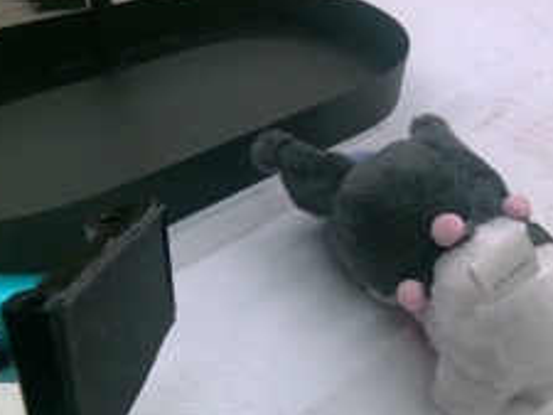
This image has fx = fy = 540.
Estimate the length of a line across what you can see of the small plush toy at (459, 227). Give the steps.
Physical size ≈ 5.8 cm
Edges: (373, 293), (508, 191)
Size in pixels = √((508 − 373)² + (293 − 191)²) = 169 px
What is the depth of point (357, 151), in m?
0.259
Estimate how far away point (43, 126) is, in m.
0.267
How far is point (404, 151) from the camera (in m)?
0.186
